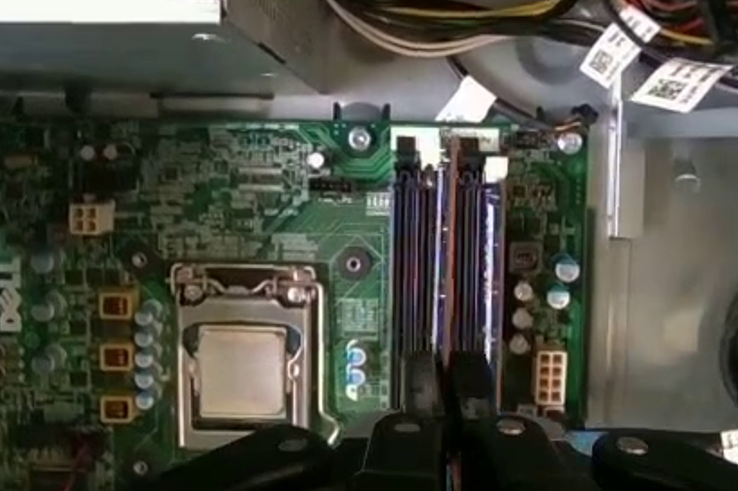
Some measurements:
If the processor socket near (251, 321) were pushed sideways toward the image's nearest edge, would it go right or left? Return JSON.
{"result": "left"}
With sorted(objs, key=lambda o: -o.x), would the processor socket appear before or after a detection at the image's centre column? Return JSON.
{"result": "after"}
